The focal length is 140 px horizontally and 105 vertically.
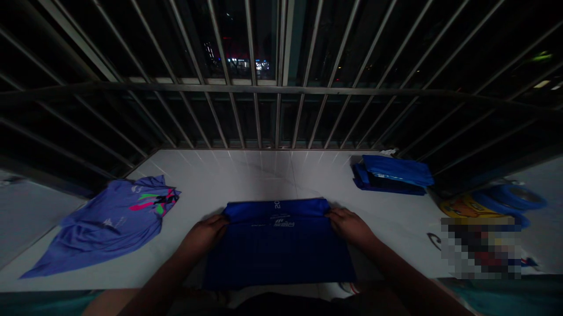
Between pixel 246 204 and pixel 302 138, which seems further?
pixel 302 138

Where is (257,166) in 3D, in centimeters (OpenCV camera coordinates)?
(-14.8, 12.5, 100.2)

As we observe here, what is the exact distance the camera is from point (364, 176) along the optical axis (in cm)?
61.6

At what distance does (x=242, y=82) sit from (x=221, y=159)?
612mm

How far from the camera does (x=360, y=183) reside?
0.62 meters

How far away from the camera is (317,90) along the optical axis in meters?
0.55

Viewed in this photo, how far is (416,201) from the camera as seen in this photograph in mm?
600

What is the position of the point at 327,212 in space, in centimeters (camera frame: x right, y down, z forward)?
(18.5, 28.8, 50.1)

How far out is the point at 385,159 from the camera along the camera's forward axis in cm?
63.3

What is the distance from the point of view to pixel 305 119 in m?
0.85

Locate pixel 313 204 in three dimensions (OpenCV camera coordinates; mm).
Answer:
(137, 259, 522)

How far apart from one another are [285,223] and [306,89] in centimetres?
67.6

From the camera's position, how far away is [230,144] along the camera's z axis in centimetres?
85.5

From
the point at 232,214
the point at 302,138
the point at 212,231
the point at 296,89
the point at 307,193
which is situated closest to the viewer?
the point at 212,231

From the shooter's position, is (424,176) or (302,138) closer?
(424,176)

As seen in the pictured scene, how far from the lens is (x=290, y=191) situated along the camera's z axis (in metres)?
0.59

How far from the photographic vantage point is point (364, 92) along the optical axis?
0.56m

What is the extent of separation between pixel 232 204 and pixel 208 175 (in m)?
0.56

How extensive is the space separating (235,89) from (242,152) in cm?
48.3

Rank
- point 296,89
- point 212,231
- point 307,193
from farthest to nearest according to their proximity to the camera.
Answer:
point 307,193 → point 296,89 → point 212,231

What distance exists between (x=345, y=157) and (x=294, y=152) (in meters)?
0.34

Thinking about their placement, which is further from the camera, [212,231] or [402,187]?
[402,187]

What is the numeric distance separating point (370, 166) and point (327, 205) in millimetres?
297
